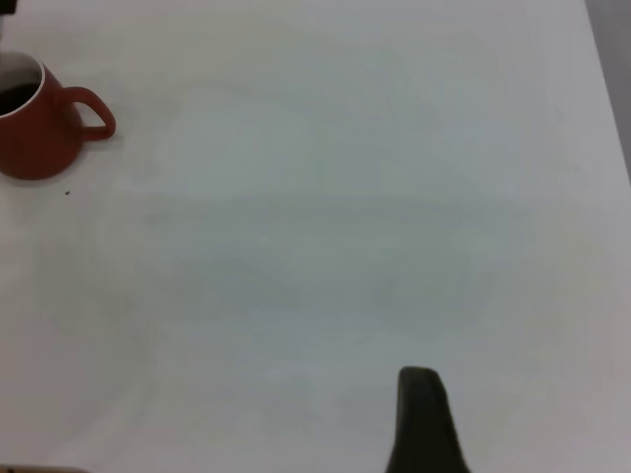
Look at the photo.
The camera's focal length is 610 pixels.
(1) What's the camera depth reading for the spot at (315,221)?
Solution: It's roughly 55.2 cm from the lens.
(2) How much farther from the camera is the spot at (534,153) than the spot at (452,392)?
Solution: Around 11.9 cm, I think.
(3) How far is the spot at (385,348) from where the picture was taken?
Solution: It's about 49.1 cm away.
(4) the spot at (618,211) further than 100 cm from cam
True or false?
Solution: false
